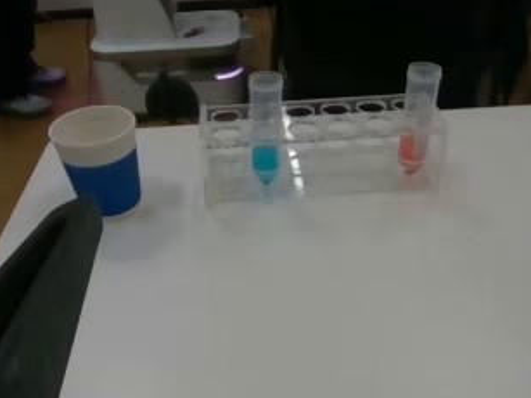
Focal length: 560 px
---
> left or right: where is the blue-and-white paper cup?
left
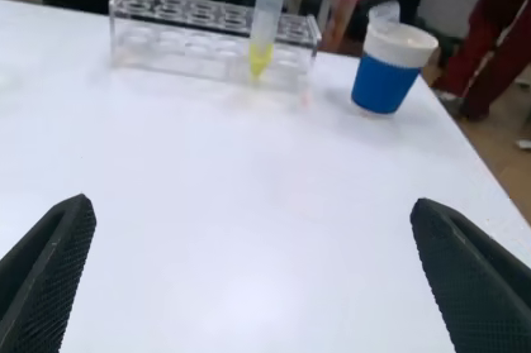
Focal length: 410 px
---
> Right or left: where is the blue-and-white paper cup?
right
